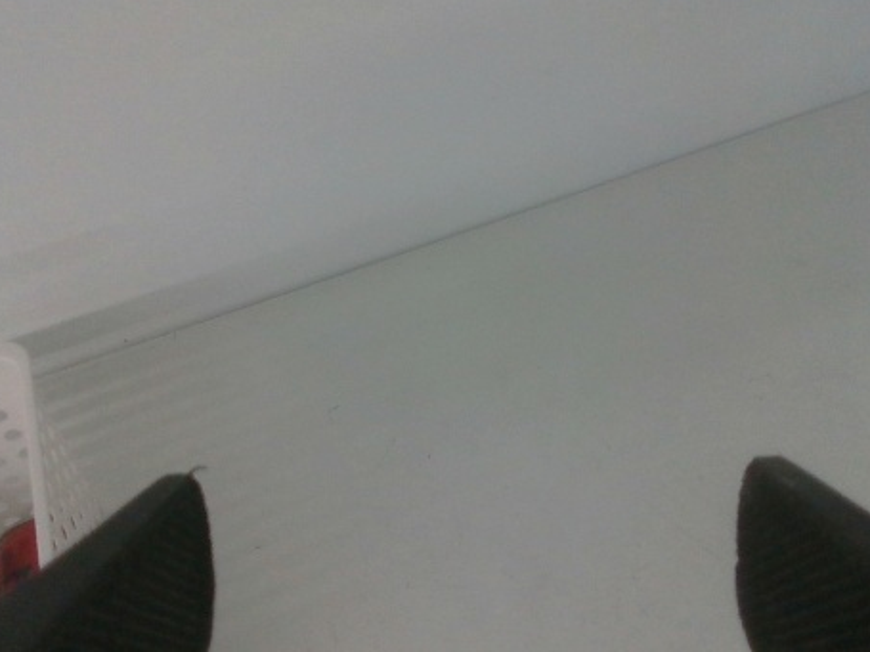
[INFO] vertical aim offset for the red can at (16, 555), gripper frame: 23.1 centimeters down
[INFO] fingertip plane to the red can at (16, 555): 29.6 centimeters
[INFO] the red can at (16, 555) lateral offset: 23.9 centimeters left
